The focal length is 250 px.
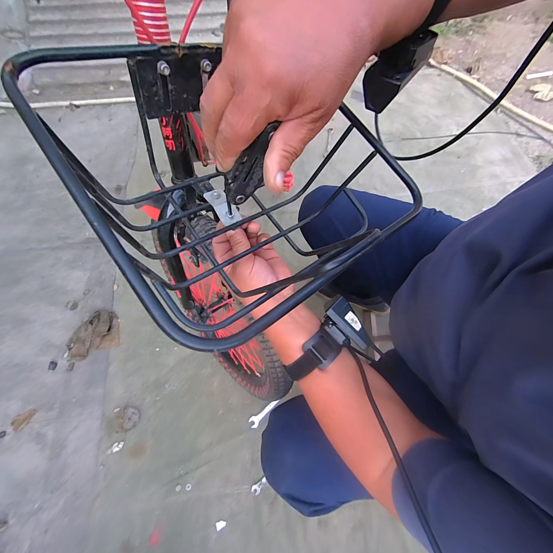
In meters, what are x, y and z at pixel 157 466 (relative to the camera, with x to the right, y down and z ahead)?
(-0.319, 0.509, 0.665)

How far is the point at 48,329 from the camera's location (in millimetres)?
805

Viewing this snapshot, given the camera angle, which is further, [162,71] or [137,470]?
[137,470]

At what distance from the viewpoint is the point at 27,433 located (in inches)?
26.84

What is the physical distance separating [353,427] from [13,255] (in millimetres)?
1213

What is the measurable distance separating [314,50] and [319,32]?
1.1cm

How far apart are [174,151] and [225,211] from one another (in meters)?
0.125

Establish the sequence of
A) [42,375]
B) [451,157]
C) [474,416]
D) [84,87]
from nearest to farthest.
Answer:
[474,416], [42,375], [451,157], [84,87]

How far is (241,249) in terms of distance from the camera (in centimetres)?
30.3

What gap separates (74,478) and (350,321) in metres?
0.858

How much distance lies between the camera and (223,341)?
0.135m

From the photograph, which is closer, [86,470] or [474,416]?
[474,416]

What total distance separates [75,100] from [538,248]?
180.2cm

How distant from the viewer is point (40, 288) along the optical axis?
33.23 inches

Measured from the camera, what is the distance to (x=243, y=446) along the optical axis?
27.54 inches

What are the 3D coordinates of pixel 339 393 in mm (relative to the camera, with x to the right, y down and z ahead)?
(69, 127, 271)

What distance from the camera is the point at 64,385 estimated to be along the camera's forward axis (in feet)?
2.432

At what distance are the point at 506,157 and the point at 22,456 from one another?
1.990 meters

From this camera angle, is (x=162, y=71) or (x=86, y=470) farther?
(x=86, y=470)

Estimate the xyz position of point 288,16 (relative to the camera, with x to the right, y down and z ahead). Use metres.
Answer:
(0.007, -0.157, 0.149)

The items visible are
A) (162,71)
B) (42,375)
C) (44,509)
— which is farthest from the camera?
(42,375)

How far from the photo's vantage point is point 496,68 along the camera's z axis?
1.237 m

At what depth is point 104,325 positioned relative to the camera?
0.813 metres
